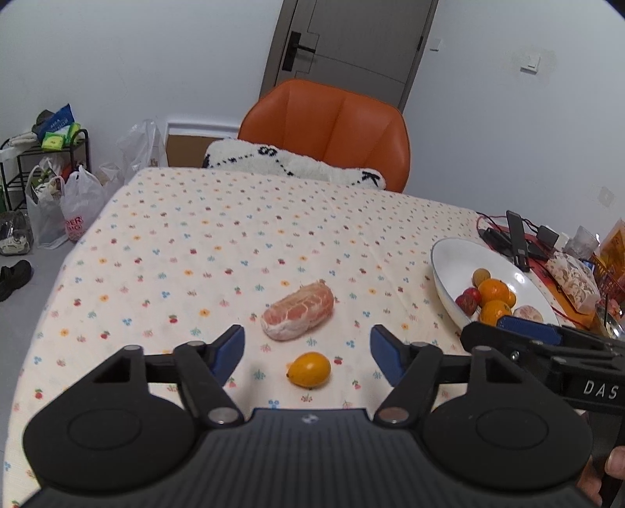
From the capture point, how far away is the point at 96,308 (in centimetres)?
18.8

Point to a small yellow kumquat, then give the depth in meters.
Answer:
[309, 369], 0.183 meters

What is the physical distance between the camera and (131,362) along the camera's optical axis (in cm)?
7.8

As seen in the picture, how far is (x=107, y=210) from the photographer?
0.942 ft

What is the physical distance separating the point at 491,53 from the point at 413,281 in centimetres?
138.8

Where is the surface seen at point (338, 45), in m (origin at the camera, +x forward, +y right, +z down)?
(1.298, 0.163, -1.211)

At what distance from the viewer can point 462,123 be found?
1.181 meters

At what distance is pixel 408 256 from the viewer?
0.370m

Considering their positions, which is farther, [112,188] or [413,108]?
[413,108]

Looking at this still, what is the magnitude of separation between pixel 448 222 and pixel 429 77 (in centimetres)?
139.5

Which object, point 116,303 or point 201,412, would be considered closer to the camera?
point 201,412

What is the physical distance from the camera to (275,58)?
1284mm

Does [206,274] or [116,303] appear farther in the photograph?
[206,274]

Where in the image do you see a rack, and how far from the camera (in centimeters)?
(79,140), 114.0 centimeters

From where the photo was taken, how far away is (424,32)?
50.32 inches

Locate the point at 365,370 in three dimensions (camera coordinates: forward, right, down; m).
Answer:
(0.214, 0.044, 0.084)

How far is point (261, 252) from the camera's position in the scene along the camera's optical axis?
0.981 ft

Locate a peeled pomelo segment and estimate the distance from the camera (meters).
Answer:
(299,311), 0.218 meters

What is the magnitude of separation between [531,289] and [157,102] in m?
1.750

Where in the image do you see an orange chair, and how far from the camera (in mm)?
[332,129], 787 mm

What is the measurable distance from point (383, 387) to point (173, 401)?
0.152 m
